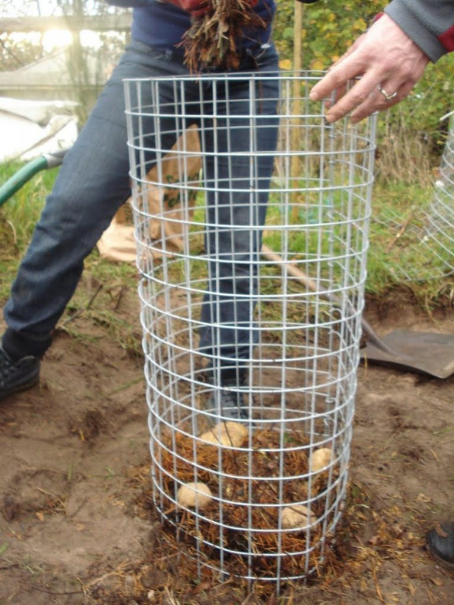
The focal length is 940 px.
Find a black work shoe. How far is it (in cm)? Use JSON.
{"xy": [228, 403], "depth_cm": 220.5}
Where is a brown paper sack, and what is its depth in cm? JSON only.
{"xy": [157, 205], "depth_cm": 320.0}
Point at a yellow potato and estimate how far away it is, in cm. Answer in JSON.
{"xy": [226, 434], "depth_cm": 196.5}
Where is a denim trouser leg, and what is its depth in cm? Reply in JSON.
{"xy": [236, 223], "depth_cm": 209.5}
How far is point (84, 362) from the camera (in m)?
2.522
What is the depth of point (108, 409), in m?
2.355
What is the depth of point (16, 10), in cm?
408.2
